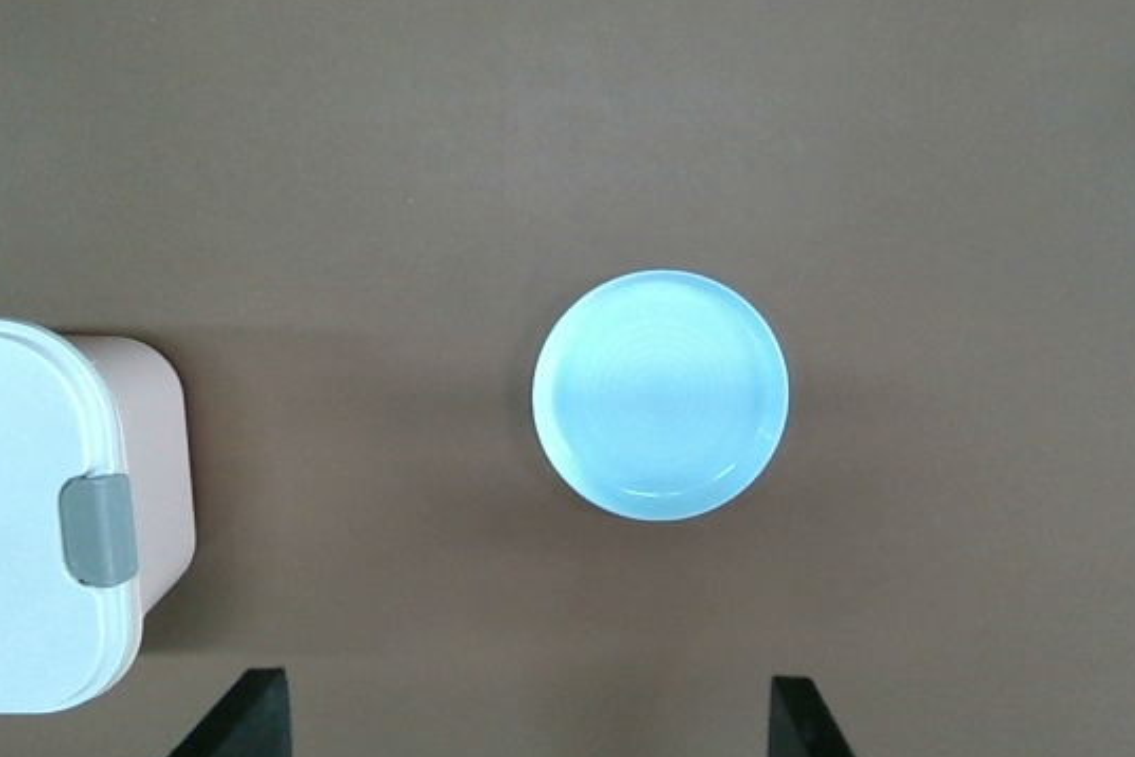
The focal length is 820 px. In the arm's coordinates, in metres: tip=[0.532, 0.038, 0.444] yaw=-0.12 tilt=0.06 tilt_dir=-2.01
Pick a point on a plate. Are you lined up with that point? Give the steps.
Plate: pixel (662, 371)
Going straight down, the gripper lands at: (580, 376)
Error right in the picture ≈ 0.061 m
Error up in the picture ≈ 0.003 m
Picture right, in the arm's axes = (cos(yaw), sin(yaw)) = (cos(-0.12), sin(-0.12)) = (0.993, -0.120)
Picture up, in the arm's axes = (-sin(yaw), cos(yaw)) = (0.120, 0.993)
Move = error right × picture right + error up × picture up = 0.061 × (0.993, -0.120) + 0.003 × (0.120, 0.993) = (0.061, -0.004) m
Target = tip + move = (0.532, 0.038) + (0.061, -0.004) = (0.593, 0.034) m
Length of the move = √(0.061² + (-0.004)²) = 0.061 m
Lined up (within 0.02 m)? 0.061 ≥ 0.02, so no
